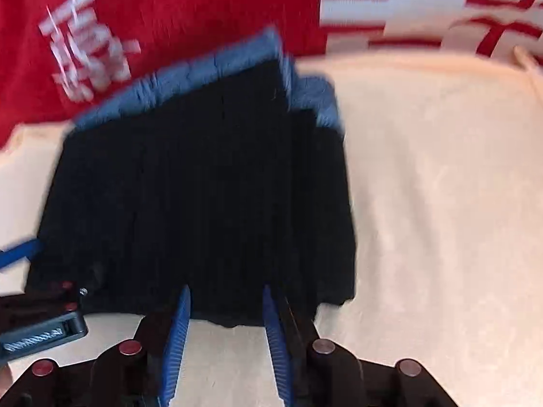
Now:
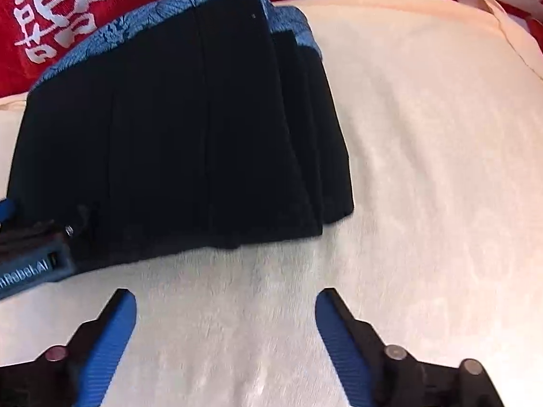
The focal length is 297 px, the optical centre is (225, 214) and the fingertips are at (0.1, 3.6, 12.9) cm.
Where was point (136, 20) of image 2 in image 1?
[168, 83]
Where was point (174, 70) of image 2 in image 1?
[197, 146]
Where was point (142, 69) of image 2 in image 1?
[169, 139]
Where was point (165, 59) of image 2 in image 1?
[191, 132]
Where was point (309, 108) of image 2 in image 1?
[318, 192]
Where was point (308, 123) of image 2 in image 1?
[314, 212]
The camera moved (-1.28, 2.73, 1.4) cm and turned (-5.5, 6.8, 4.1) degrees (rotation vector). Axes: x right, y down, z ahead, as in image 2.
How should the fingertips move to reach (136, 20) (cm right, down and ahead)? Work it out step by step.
Same point in image 1: (168, 83)
Lens distortion: too large to triangulate
Depth ≈ 19.0 cm
Right of the camera ≈ -7.0 cm
Down from the camera ≈ -15.4 cm
Offset = (right, down, depth) - fingertips = (-7.0, -15.4, 19.0) - (0.1, 3.6, 12.9) = (-7.1, -19.0, 6.1) cm
Between the fingers? no
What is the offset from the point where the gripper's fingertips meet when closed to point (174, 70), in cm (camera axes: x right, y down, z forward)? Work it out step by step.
Same point in image 1: (197, 146)
Lens distortion: too large to triangulate
Depth ≈ 16.5 cm
Right of the camera ≈ -3.1 cm
Down from the camera ≈ -8.8 cm
Offset = (right, down, depth) - fingertips = (-3.1, -8.8, 16.5) - (0.1, 3.6, 12.9) = (-3.2, -12.4, 3.6) cm
Between the fingers? no
